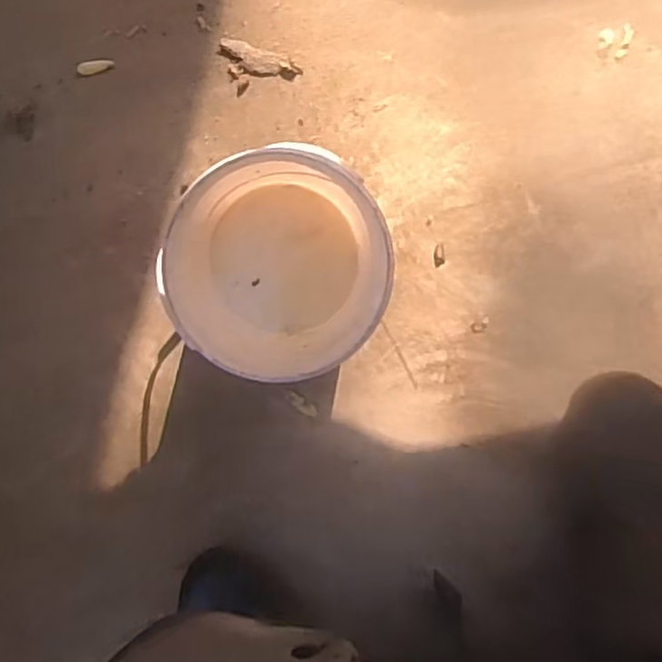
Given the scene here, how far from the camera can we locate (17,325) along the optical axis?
1.973 feet

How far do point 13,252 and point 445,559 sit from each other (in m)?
0.46

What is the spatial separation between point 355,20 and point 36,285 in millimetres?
382

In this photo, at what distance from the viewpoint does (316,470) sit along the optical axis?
63.0 cm

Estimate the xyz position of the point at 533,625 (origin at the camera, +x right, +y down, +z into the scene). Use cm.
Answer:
(15.0, 21.9, 61.7)

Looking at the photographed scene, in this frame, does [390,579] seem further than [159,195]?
Yes

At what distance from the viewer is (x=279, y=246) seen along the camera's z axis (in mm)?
601

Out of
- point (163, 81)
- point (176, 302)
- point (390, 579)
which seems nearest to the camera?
point (176, 302)

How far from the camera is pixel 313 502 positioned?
63.6cm

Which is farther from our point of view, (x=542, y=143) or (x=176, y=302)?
(x=542, y=143)

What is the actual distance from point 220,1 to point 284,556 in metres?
0.50

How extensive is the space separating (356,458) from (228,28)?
400 mm

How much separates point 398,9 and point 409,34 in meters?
0.03

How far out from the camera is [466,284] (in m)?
0.61

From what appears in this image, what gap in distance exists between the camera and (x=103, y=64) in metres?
0.57

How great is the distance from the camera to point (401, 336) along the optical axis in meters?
0.62

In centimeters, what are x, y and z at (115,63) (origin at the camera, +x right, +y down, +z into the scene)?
(-20.1, -24.7, 57.2)

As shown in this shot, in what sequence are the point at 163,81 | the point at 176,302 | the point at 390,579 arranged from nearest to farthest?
the point at 176,302 → the point at 163,81 → the point at 390,579

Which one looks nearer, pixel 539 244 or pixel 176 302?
pixel 176 302

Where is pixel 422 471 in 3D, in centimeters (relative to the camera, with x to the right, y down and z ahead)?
(7.2, 11.3, 63.7)

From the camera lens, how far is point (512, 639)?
62.0cm

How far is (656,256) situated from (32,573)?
2.006ft

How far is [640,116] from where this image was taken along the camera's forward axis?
1.967 feet
